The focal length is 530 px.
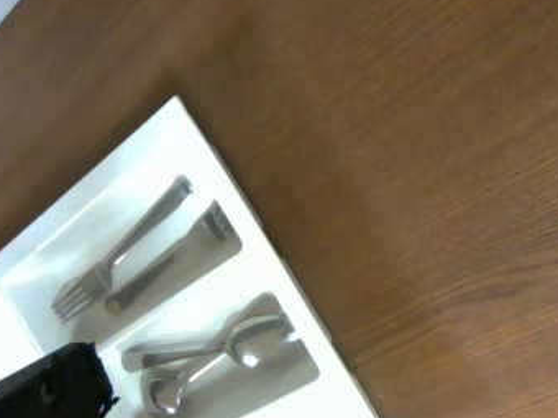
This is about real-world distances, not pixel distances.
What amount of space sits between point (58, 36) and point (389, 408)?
0.416m

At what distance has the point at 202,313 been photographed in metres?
0.456

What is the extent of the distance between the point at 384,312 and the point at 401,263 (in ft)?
0.133

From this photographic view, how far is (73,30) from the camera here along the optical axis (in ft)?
1.556

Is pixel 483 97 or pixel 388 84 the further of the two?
pixel 388 84

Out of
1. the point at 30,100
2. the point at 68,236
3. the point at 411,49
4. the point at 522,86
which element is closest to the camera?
the point at 522,86

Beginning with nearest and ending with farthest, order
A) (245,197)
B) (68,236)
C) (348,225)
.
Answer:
(348,225) < (245,197) < (68,236)

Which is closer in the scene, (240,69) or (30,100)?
(240,69)

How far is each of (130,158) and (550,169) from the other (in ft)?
0.966

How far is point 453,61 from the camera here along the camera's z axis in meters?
0.329

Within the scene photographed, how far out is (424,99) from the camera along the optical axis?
34.3cm

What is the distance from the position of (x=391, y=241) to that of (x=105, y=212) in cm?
23.6

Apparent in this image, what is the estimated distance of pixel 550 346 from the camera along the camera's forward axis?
1.100 ft

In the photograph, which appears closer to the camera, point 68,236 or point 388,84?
point 388,84

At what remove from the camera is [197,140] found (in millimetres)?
375

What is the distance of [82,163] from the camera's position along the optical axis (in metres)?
0.499

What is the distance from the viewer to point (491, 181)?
0.333m

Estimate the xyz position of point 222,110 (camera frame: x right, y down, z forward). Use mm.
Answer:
(-42, -77, 420)

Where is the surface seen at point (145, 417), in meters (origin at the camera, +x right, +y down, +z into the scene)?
(-0.118, 0.188, 0.515)

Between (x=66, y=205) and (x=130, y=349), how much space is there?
0.475 ft

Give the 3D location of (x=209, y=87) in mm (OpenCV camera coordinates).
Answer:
(-53, -95, 421)

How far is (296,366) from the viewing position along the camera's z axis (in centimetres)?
40.4

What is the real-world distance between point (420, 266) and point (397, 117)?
106mm
